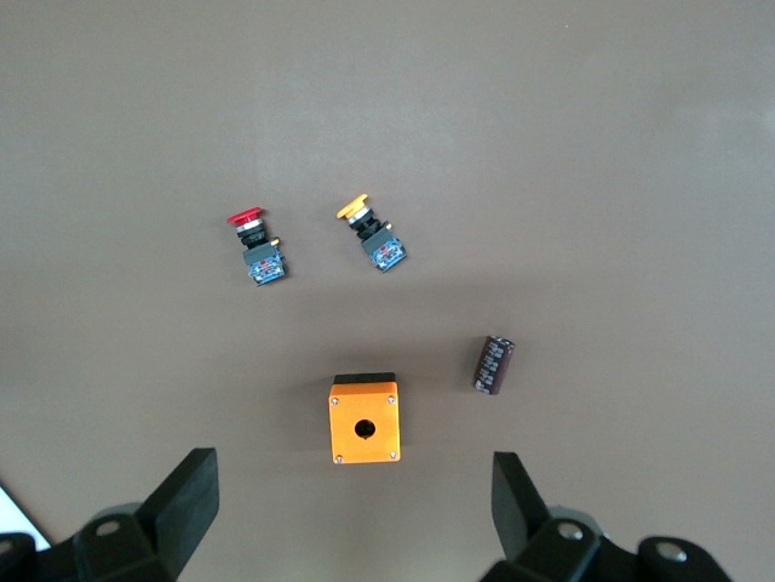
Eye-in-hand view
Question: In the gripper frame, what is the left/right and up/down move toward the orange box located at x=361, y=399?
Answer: left: 2cm / down: 9cm

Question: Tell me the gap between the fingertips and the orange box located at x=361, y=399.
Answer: around 33cm

